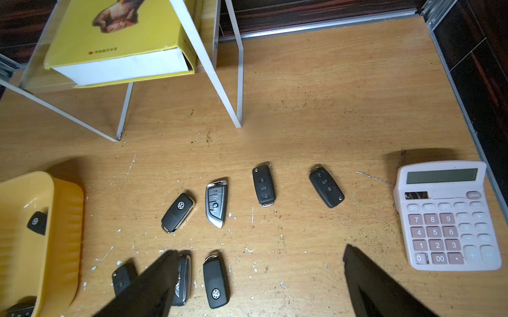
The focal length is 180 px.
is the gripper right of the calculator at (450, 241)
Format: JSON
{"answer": false}
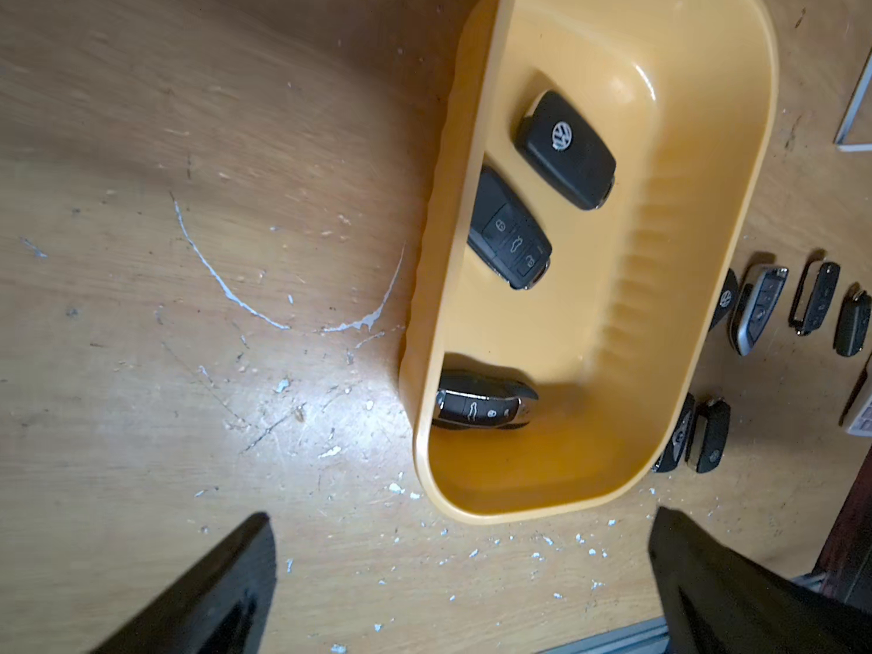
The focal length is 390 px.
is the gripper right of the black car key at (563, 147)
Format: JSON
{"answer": false}
